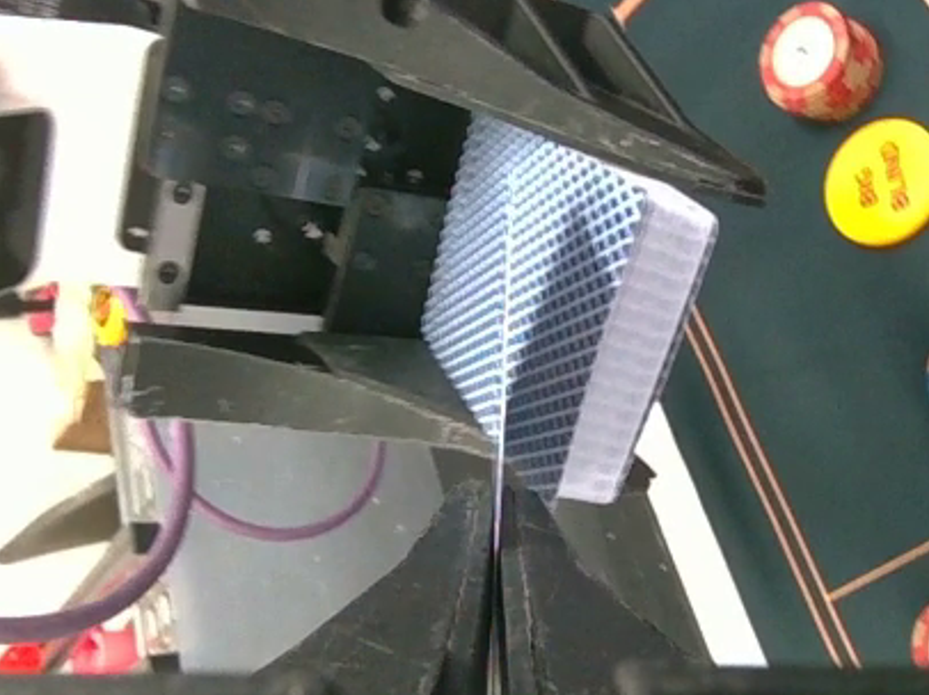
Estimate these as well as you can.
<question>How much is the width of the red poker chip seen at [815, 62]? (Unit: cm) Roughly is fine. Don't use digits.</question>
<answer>Five centimetres.</answer>
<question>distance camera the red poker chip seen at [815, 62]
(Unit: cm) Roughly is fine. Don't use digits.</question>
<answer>Thirty-nine centimetres.</answer>
